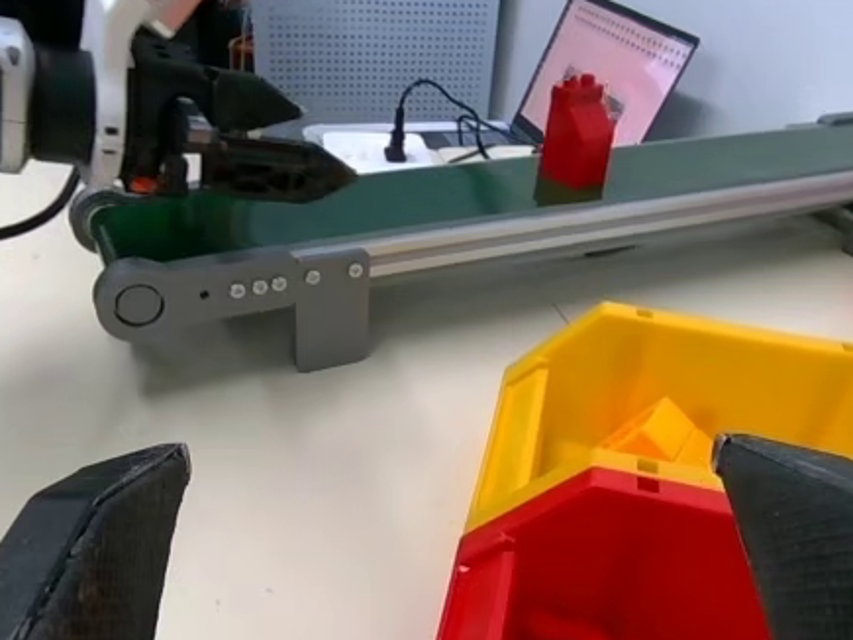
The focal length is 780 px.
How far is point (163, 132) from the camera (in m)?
0.341
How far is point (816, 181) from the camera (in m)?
0.570
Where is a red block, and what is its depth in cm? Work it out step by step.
Pixel: (579, 124)
Edges: (570, 187), (590, 75)
Size in pixels = sqrt((590 - 570)**2 + (187 - 75)**2) = 114 px
True size ~ 7.1 cm
Distance = focal length * true size / size in pixels = 780 * 7.1 / 114 = 48.6 cm
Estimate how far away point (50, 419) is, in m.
0.386
